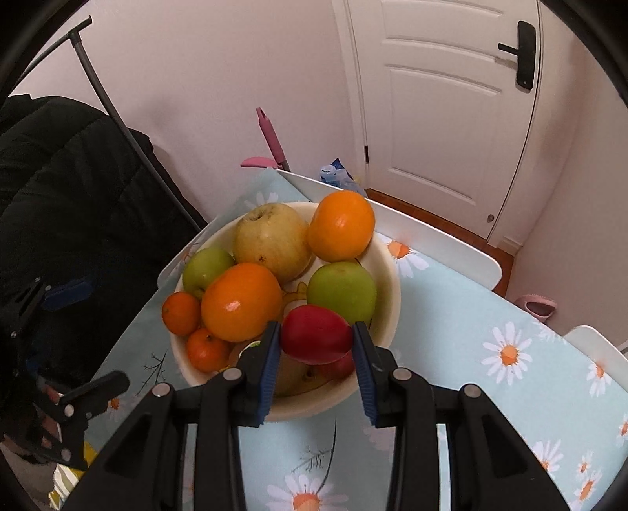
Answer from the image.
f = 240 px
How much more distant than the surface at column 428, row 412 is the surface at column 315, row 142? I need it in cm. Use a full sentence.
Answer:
With the surface at column 428, row 412 set to zero depth, the surface at column 315, row 142 sits at 85.0 cm.
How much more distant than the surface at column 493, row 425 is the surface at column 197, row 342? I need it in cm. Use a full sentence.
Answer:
With the surface at column 493, row 425 set to zero depth, the surface at column 197, row 342 sits at 10.7 cm.
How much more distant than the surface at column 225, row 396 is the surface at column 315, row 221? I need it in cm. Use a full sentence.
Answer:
With the surface at column 225, row 396 set to zero depth, the surface at column 315, row 221 sits at 10.3 cm.
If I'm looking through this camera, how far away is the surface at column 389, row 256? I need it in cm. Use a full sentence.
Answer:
The photo places the surface at column 389, row 256 at a depth of 17.7 cm.
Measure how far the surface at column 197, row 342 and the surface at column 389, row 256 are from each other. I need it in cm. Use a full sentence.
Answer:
The real-world distance between the surface at column 197, row 342 and the surface at column 389, row 256 is approximately 15.7 cm.
